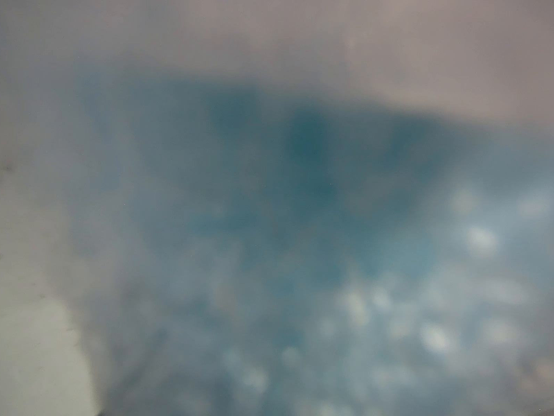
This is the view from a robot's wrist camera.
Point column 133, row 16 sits 8 centimetres from the camera.
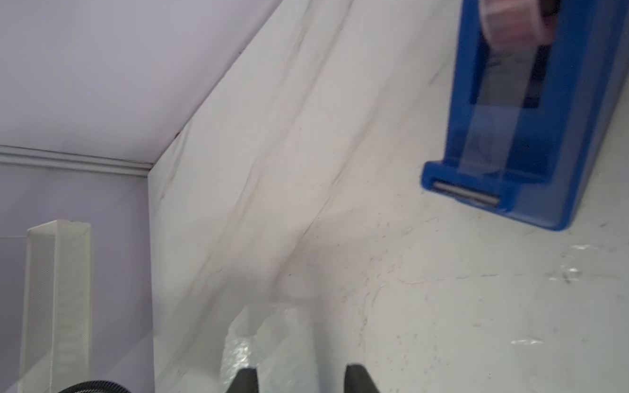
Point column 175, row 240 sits 62 centimetres from the camera.
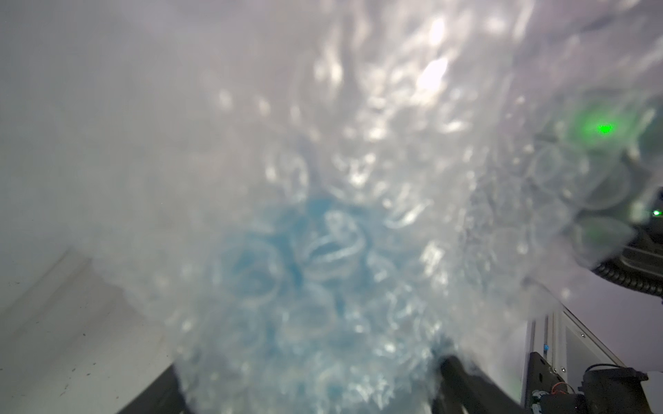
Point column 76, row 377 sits 21 centimetres from the camera.
